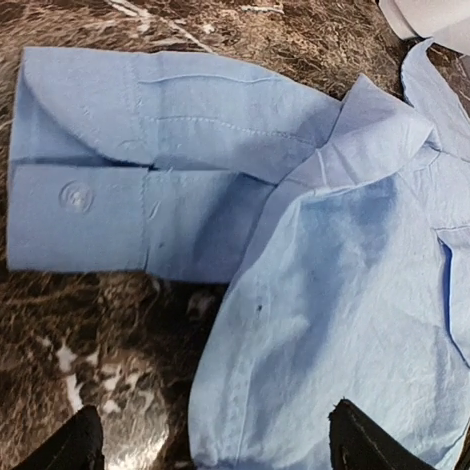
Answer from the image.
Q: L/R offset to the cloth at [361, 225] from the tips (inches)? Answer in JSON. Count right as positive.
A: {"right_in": 2.8}
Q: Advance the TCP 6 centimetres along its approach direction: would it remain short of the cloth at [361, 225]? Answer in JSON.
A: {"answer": true}
